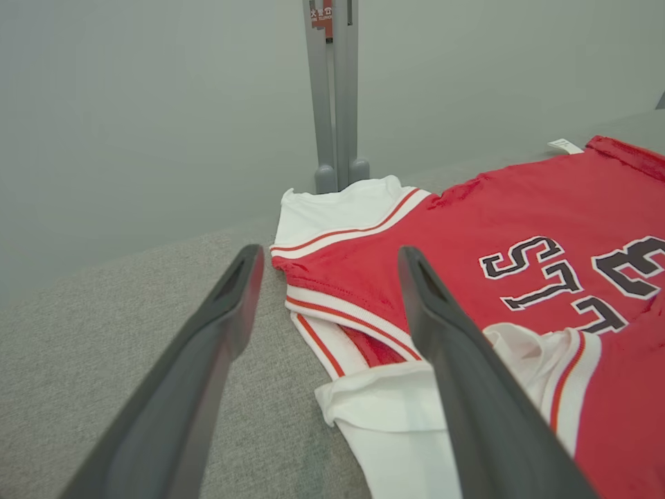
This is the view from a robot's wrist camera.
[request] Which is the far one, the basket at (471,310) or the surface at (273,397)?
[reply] Basket not visible
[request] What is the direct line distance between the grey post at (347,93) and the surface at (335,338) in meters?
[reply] Approx. 0.475 meters
